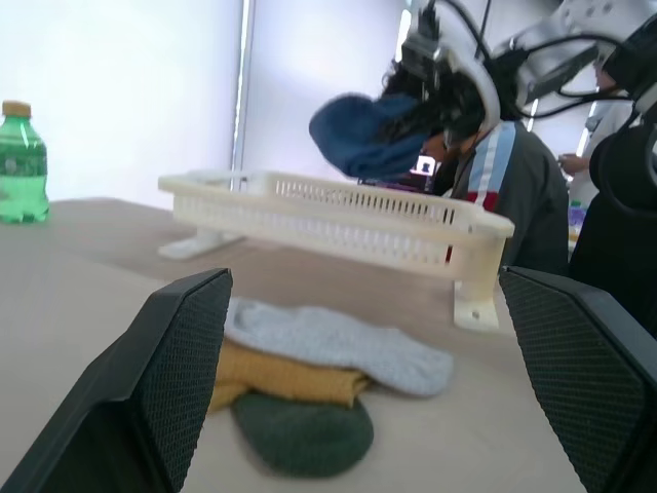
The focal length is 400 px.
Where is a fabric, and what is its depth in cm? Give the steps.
Pixel: (302, 439)
Edges: (242, 433), (371, 442)
Size in the image = sqrt((371 - 242)**2 + (442 - 433)**2) = 129 px
Physical size ~ 7.2 cm
Depth = focal length * physical size / size in the image = 400 * 7.2 / 129 = 22.3 cm
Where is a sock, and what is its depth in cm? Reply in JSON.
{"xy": [244, 370], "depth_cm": 25.3}
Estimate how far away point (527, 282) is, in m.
0.090
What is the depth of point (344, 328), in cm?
33.0
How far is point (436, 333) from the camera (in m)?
0.386
